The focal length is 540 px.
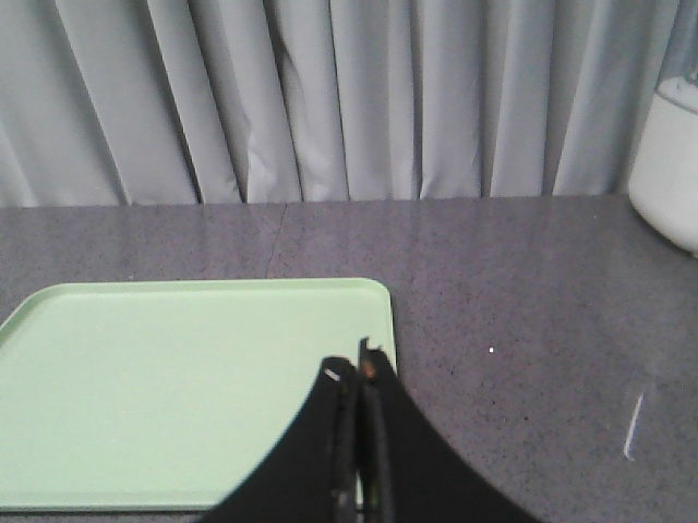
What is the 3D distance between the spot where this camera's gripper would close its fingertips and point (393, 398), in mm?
26

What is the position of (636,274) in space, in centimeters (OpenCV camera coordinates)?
(31.6, 2.7, 59.0)

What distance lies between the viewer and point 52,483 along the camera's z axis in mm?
380

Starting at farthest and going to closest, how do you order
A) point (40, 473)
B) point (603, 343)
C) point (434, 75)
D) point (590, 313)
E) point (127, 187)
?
point (127, 187), point (434, 75), point (590, 313), point (603, 343), point (40, 473)

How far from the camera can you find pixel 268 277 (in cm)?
60.6

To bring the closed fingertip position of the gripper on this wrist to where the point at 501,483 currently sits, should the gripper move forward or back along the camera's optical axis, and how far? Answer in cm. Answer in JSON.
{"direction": "forward", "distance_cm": 25.7}

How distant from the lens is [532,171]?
2.490ft

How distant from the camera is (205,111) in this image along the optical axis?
72.1cm

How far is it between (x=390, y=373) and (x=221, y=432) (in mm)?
348

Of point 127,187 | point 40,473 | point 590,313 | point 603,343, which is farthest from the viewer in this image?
point 127,187

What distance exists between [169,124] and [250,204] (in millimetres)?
152

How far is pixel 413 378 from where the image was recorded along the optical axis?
461 millimetres

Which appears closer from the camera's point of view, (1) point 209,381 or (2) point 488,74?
(1) point 209,381

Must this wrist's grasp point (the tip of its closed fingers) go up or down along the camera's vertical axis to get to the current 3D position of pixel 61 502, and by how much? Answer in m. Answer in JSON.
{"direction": "down", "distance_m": 0.136}

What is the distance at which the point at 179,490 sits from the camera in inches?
14.57

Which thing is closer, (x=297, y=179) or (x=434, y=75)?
(x=434, y=75)

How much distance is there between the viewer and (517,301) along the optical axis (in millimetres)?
554

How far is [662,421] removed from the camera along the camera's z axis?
413 mm

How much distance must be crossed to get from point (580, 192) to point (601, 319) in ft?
0.975

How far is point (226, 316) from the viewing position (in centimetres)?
53.0

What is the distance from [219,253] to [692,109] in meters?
0.543

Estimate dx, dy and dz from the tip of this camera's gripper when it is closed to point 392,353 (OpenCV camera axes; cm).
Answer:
(3.8, 6.1, 35.8)

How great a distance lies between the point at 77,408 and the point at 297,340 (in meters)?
0.187

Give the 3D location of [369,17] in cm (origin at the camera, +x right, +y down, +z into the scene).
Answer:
(2.9, -28.2, 66.0)

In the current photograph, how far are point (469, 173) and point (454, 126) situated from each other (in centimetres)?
7.5

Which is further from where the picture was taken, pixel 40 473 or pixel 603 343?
pixel 603 343

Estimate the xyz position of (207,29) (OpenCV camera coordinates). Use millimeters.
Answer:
(-174, -276, 683)
